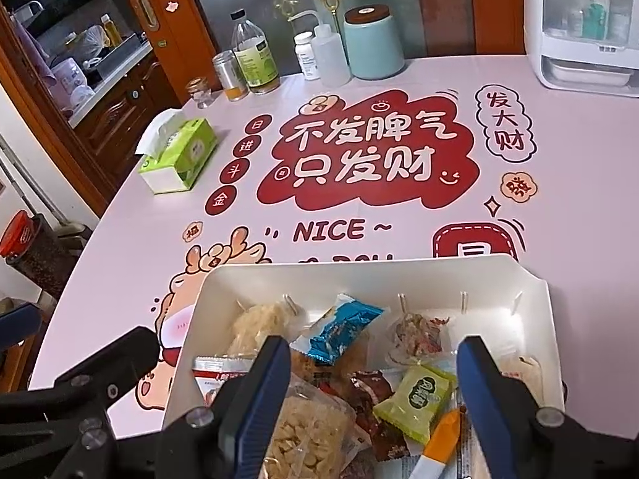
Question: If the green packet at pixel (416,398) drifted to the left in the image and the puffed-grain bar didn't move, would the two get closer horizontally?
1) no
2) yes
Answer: 2

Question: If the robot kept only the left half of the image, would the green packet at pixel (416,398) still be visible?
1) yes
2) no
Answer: 2

